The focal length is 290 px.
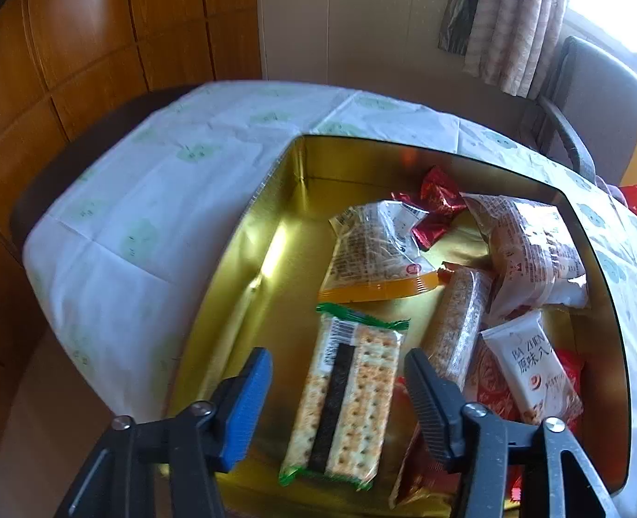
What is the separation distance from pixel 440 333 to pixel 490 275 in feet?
0.211

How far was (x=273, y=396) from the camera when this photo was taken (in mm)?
159

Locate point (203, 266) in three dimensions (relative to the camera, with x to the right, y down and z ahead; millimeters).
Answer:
(-95, 5, 223)

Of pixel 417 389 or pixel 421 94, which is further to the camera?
pixel 421 94

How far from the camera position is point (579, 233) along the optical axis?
17.4 cm

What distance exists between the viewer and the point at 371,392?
0.451 feet

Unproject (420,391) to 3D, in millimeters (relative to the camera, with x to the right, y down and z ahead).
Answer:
(35, 45, 86)

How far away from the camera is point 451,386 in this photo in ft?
0.266

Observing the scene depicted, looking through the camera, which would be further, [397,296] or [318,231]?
[318,231]

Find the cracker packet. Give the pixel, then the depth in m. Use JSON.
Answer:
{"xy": [346, 399], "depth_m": 0.135}

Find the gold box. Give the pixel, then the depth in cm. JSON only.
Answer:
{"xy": [265, 236], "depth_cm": 21.6}

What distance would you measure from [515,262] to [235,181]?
0.884 feet

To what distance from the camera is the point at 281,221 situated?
243 mm

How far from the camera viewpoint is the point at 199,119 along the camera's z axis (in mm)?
407

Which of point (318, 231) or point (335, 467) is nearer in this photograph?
point (335, 467)

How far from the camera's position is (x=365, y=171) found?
261mm

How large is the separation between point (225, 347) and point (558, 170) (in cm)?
52.0

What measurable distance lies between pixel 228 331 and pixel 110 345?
11.3 centimetres

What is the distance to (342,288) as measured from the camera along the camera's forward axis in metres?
0.179
